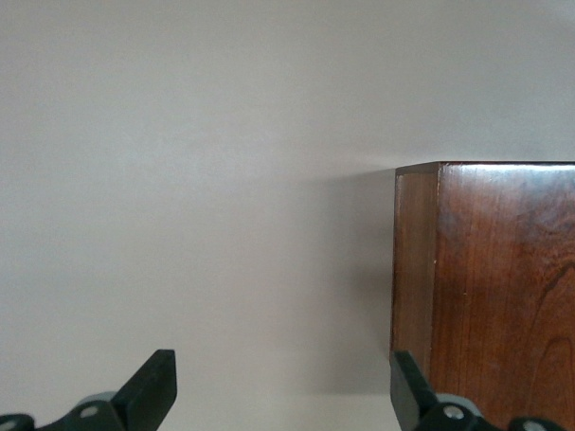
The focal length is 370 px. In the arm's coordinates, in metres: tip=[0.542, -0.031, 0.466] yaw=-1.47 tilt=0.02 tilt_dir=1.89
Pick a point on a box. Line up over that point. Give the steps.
Box: at (512, 302)
Where the gripper would land: (305, 242)
Error right in the picture: about 0.244 m
Error up in the picture: about -0.050 m
Picture right, in the arm's axes = (cos(yaw), sin(yaw)) = (cos(-1.47), sin(-1.47)) = (0.101, -0.995)
Picture up, in the arm's axes = (-sin(yaw), cos(yaw)) = (0.995, 0.101)
Move = error right * picture right + error up * picture up = 0.244 * (0.101, -0.995) + (-0.050) * (0.995, 0.101) = (-0.025, -0.248) m
New position = tip + move = (0.542, -0.031) + (-0.025, -0.248) = (0.517, -0.279) m
Distance to move = sqrt((-0.025)^2 + (-0.248)^2) = 0.249 m
Already lined up (within 0.02 m)? 0.249 >= 0.02, so no
